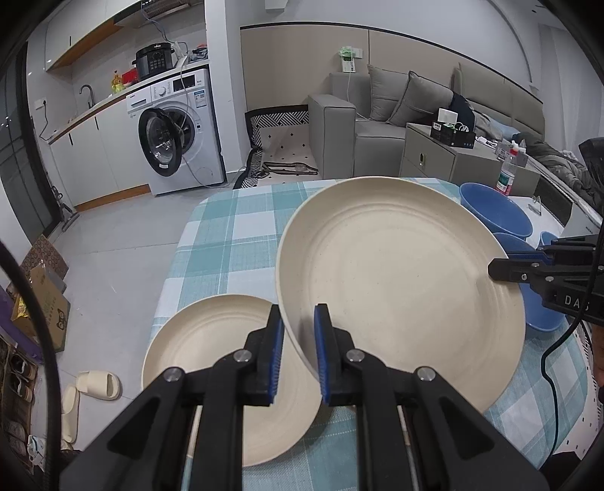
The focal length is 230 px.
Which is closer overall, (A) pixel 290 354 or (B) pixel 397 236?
(B) pixel 397 236

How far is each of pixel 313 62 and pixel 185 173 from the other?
4.381 ft

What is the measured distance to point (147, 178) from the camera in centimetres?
138.4

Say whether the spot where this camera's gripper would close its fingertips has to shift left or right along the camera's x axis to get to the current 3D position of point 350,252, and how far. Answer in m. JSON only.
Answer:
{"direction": "right", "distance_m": 0.037}

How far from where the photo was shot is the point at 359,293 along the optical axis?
0.478 ft

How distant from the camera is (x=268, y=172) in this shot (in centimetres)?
162.6

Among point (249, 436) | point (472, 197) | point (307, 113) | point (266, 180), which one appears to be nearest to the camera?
point (249, 436)

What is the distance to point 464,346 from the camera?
0.125 meters

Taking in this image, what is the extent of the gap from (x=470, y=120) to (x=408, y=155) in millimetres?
770

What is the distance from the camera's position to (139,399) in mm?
47

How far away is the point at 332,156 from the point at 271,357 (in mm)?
1337

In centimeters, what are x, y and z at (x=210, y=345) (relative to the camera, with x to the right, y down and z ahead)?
(-10.3, 10.9, 23.6)

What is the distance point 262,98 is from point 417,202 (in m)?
1.920

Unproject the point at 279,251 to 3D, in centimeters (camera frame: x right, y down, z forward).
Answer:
(-1.1, 0.1, 13.0)

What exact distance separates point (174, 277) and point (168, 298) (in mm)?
41

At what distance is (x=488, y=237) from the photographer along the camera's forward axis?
154 mm

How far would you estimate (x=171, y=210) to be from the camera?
1338 mm

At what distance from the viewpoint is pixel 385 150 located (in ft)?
3.964

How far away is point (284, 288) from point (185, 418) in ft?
0.273

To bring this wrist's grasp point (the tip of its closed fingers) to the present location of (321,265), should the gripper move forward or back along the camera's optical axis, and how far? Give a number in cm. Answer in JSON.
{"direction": "forward", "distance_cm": 2.4}

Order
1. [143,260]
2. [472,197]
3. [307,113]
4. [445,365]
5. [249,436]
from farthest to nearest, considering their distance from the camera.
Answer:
[307,113] > [143,260] > [472,197] > [249,436] > [445,365]

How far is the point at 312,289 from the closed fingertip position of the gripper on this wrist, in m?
0.019

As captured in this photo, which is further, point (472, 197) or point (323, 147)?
point (323, 147)

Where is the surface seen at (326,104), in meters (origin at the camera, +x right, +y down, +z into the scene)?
(0.152, -0.826, 1.110)

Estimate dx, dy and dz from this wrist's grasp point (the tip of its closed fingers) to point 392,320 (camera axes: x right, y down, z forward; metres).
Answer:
(0.060, 0.010, 0.006)

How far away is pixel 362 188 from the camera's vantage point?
0.602 ft

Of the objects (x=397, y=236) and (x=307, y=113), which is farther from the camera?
(x=307, y=113)
